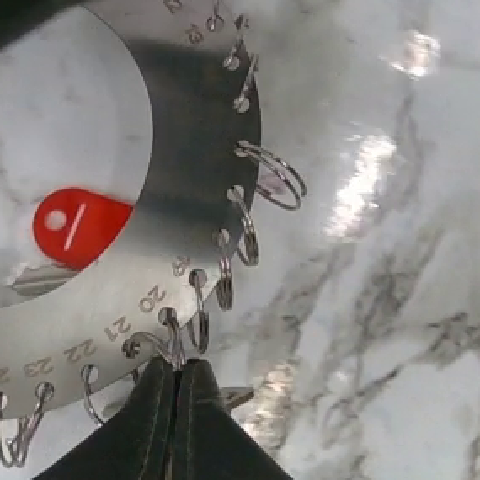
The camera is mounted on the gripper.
Measure the width of the red-tagged key near (76, 223) from the image. (Unit: millimetres) Answer in a sentence. The width of the red-tagged key near (76, 223) is 23 millimeters.
camera to the red-tagged key near (76, 223) distance pls
(Unit: millimetres) Answer in a sentence. The red-tagged key near (76, 223) sits 188 millimeters from the camera.
